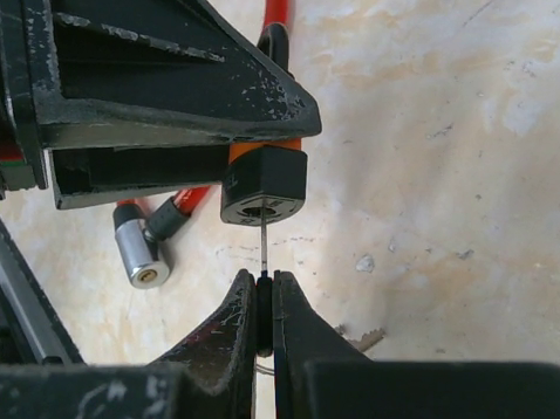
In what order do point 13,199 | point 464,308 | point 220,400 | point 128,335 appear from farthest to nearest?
point 13,199, point 128,335, point 464,308, point 220,400

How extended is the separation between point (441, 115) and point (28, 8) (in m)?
0.158

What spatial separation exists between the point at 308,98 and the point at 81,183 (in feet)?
0.276

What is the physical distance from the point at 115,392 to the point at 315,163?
20.8cm

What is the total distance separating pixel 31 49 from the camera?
0.096 meters

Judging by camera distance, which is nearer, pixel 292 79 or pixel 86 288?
pixel 292 79

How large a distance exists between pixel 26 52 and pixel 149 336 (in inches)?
8.85

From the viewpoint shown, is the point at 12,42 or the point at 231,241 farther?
the point at 231,241

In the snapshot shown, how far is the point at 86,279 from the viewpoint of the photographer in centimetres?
35.7

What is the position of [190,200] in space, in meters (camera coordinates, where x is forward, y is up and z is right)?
(0.283, 0.005, -0.055)

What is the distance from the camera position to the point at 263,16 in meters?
0.294

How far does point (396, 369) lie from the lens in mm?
34

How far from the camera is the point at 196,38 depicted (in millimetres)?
130

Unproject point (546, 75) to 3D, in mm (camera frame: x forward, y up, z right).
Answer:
(172, 51, 101)

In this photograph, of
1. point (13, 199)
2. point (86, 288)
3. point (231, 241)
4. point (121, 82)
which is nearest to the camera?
point (121, 82)

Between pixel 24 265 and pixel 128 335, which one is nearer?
pixel 128 335

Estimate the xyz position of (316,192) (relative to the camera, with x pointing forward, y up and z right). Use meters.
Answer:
(0.230, 0.008, 0.018)

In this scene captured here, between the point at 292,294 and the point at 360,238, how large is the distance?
0.097 metres

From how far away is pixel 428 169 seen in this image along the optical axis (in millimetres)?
194

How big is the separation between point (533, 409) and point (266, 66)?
125 millimetres

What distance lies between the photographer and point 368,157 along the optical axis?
0.215 meters

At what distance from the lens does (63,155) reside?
0.160 m

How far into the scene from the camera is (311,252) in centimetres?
22.3
